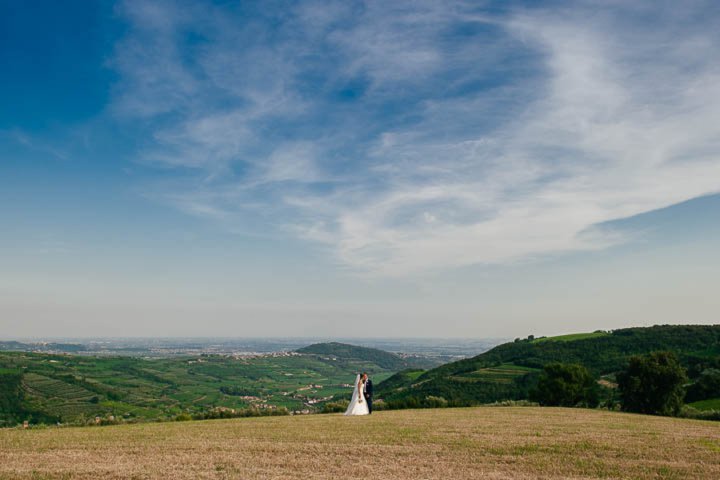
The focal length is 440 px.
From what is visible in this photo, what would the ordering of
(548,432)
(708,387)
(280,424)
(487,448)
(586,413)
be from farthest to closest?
(708,387) → (586,413) → (280,424) → (548,432) → (487,448)

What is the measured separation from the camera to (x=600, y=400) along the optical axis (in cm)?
5409

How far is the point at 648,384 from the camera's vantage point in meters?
42.5

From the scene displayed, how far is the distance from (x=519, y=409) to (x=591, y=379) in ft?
78.8

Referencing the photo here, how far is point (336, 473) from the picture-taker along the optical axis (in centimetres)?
1176

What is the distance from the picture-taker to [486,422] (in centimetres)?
2350

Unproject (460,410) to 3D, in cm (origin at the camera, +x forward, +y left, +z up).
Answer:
(3378, -779, -1321)

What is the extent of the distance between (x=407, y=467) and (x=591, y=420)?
60.5 ft

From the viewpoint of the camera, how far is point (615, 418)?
27953 millimetres

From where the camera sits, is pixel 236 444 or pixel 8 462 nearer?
pixel 8 462

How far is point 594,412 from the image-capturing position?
33.7 meters

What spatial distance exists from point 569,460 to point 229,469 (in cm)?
1009

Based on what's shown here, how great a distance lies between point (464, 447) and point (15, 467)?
13.9m

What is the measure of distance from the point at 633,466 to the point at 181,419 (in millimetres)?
29452

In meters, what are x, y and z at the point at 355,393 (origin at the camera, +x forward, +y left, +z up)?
(29.47, 0.30, -10.38)

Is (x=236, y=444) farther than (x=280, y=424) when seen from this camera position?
No

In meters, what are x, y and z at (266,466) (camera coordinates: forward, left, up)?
(12.56, 2.69, -6.53)

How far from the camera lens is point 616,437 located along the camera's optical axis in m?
18.0

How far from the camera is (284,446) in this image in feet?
51.5

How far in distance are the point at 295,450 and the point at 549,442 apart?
9.44 metres

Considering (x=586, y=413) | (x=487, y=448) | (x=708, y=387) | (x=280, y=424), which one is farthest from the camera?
(x=708, y=387)

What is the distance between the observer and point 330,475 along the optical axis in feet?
37.8
